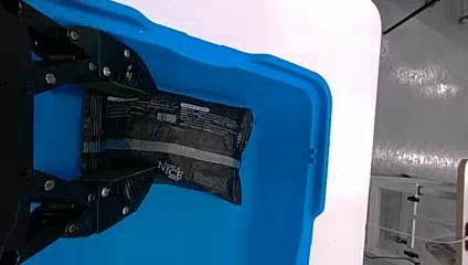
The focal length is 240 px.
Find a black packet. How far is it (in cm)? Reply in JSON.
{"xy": [179, 135], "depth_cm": 19.9}
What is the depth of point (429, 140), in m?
2.051
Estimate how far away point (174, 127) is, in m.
0.197
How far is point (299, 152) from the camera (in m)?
0.218
